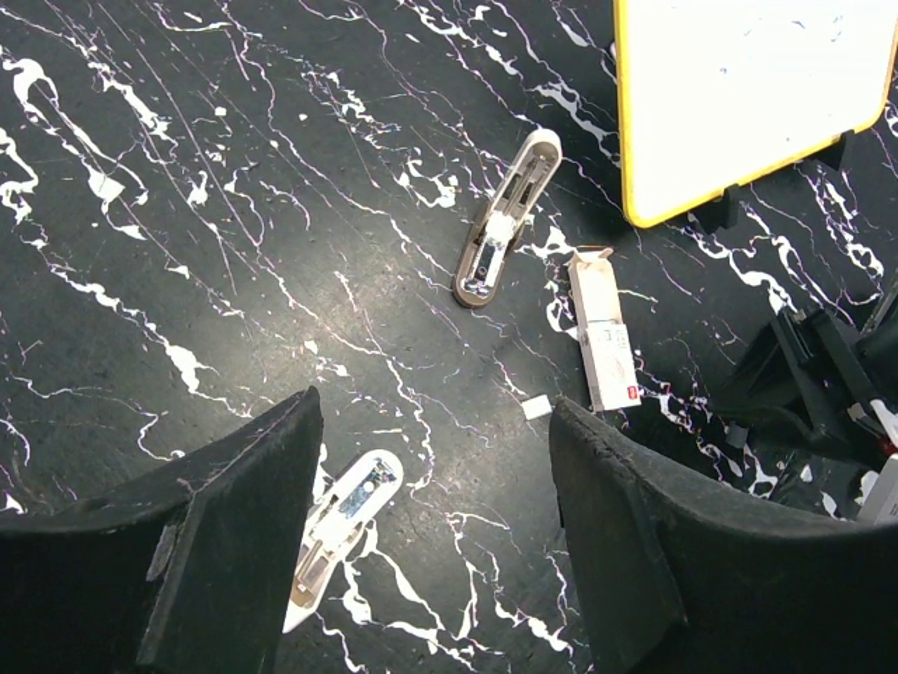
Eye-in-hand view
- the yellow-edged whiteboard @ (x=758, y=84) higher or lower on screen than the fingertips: higher
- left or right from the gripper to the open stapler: right
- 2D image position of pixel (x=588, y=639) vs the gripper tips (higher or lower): lower
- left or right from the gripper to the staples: right
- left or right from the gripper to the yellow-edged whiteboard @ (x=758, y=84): right
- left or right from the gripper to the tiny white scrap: right
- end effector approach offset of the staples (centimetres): 14.6
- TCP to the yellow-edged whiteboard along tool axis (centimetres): 30.1
